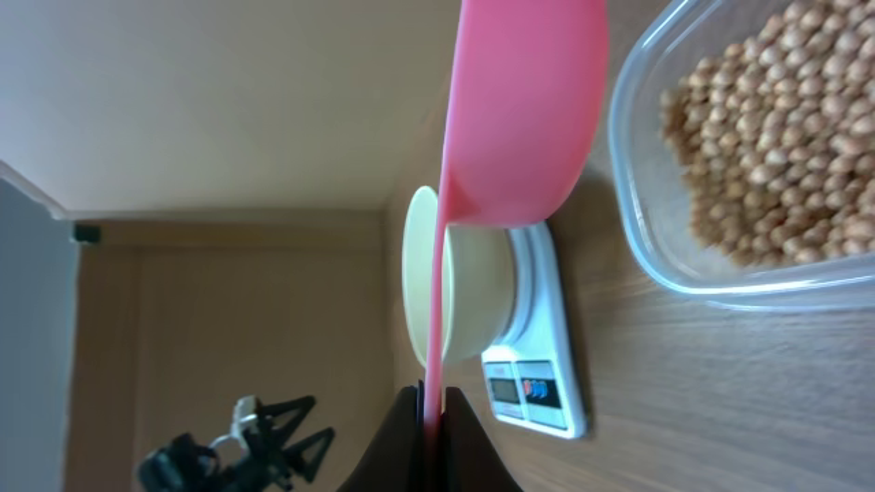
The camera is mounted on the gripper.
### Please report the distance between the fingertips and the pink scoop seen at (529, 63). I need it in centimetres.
8.2cm

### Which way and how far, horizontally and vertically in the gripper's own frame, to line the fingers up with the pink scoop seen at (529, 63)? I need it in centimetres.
2.3cm to the right, 6.7cm up

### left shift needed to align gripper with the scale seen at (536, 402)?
No

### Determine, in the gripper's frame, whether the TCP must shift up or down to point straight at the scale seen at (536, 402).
Down

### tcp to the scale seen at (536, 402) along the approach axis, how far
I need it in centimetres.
22.4cm

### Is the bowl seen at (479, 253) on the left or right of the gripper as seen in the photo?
Right

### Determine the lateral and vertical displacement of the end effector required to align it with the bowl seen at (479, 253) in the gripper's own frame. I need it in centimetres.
3.5cm to the right, 8.0cm down

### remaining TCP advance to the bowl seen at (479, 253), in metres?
0.244m

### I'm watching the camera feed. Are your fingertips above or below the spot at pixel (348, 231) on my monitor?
Below

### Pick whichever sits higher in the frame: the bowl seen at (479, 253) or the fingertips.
The bowl seen at (479, 253)

